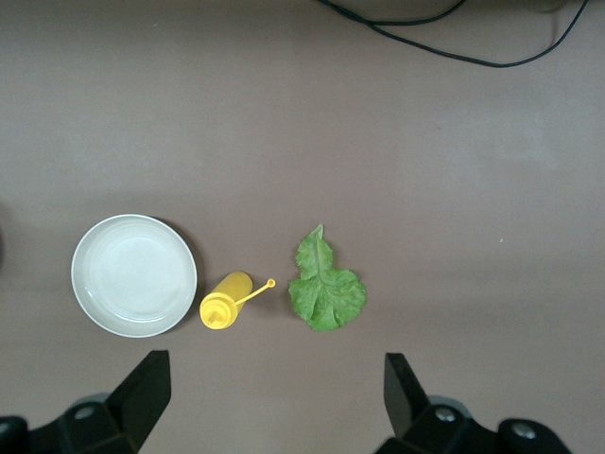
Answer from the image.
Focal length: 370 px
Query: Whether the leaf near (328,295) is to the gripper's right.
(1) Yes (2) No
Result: 1
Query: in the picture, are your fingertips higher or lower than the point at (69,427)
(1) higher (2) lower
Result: 1
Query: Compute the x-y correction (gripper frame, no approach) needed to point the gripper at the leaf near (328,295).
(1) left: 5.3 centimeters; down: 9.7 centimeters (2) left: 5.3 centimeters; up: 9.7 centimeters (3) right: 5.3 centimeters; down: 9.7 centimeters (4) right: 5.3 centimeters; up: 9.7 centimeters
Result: 3
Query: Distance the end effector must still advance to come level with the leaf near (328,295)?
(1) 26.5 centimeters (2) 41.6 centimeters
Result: 2
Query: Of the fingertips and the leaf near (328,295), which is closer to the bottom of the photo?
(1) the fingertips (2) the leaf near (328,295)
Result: 1
